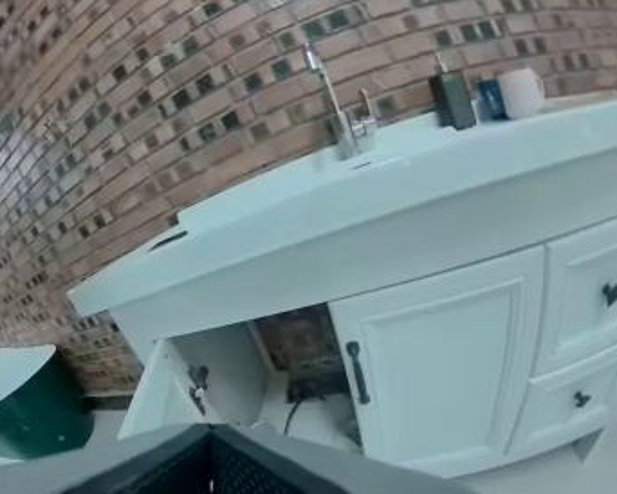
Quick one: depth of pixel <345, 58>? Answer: Roughly 67.2 cm
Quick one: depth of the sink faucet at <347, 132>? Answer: Roughly 65.8 cm
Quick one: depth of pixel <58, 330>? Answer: Roughly 95.8 cm
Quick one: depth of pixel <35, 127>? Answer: Roughly 65.3 cm
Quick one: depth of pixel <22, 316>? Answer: Roughly 93.4 cm
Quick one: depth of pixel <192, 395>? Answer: Roughly 41.7 cm
